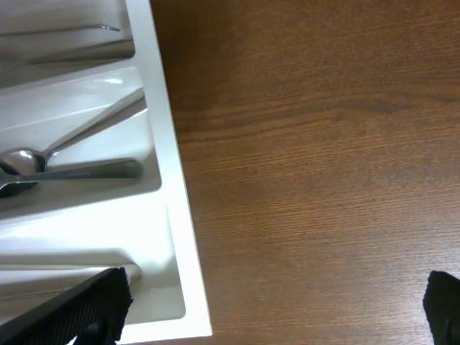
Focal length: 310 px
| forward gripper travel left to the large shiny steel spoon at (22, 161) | 205 millimeters |
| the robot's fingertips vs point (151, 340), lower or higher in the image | Higher |
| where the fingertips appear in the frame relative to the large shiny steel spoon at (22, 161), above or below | Below |
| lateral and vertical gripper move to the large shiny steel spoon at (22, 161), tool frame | Left: 248 millimeters / down: 45 millimeters |
